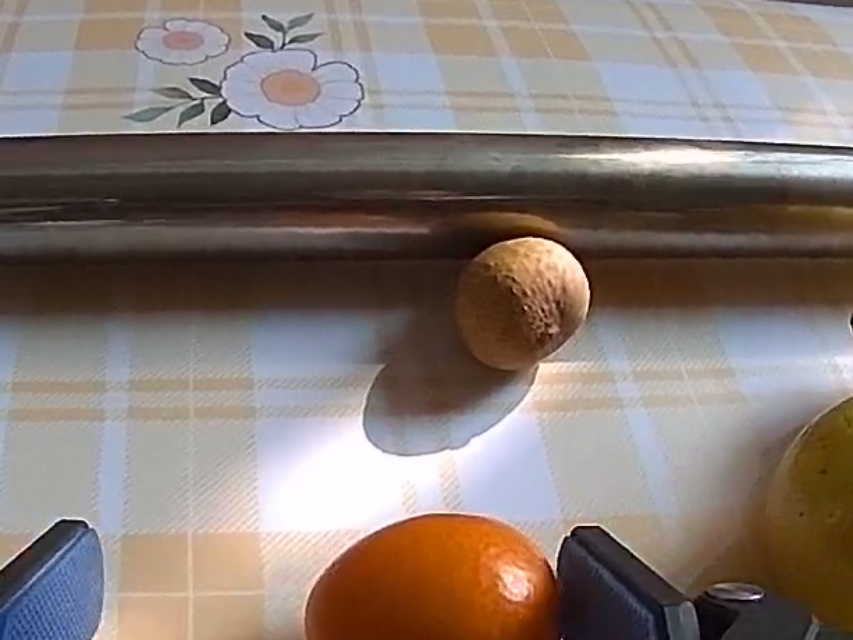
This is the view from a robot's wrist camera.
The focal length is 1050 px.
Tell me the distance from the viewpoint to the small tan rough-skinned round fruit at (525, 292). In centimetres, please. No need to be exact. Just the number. 20
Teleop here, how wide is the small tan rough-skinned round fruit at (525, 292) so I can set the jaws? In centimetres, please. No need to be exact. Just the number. 3
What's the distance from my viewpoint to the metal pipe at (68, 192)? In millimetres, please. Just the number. 210
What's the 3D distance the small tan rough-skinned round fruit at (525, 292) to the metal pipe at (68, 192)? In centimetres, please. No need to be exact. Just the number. 9
